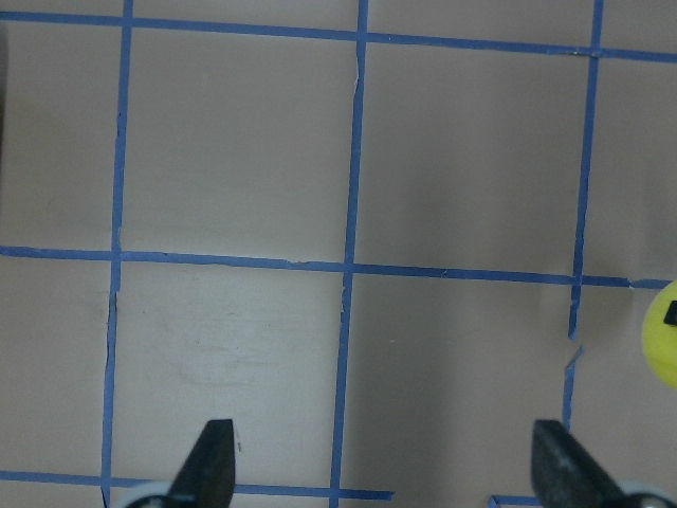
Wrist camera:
The camera sees the spot at pixel (288,469) at a depth of 51.3 cm.
The spot at pixel (370,322) and the spot at pixel (288,469) sit about 17.6 cm from each other.
The z-distance from the camera to the spot at pixel (61,234) is 50.1 cm.
The estimated distance from the spot at pixel (61,234) to the spot at pixel (437,201) is 38.7 cm.
